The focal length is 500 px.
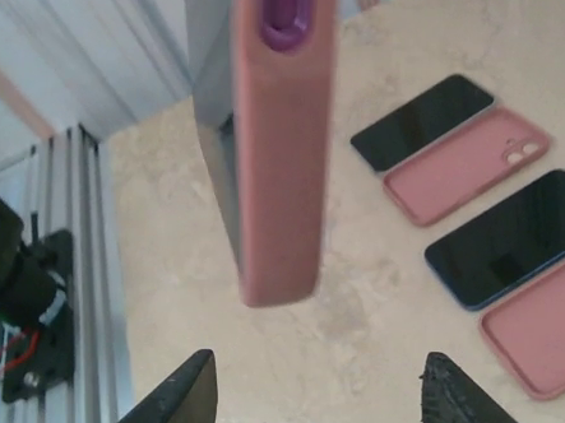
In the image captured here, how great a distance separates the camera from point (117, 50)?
71.1 centimetres

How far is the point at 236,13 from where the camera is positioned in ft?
0.17

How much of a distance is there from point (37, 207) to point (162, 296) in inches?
10.87

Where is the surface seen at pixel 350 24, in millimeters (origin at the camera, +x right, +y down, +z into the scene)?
(94, -258, 686)

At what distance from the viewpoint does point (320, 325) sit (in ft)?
1.39

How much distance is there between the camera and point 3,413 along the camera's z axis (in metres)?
0.49

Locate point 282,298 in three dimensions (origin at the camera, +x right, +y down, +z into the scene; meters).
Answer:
(0.000, 0.013, 0.073)

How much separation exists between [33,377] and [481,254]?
0.42m

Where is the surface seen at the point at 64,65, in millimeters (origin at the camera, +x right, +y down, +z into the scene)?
(-299, -201, 707)

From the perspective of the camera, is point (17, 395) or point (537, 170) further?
point (17, 395)

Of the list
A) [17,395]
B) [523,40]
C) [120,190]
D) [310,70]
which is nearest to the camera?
[310,70]

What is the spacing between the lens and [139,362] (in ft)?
1.54

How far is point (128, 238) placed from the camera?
57.6 cm

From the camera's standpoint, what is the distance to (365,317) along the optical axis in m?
0.41

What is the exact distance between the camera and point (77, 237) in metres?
0.61

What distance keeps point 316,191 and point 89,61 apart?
0.73 metres

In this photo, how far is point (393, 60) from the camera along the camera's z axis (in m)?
0.61

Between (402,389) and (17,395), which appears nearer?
(402,389)

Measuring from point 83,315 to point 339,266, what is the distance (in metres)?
0.27

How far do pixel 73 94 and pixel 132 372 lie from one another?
44.8 centimetres

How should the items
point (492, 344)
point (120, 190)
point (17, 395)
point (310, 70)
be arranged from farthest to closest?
1. point (120, 190)
2. point (17, 395)
3. point (492, 344)
4. point (310, 70)

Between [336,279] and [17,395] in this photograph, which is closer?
[336,279]

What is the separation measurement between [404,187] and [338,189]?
2.72 inches
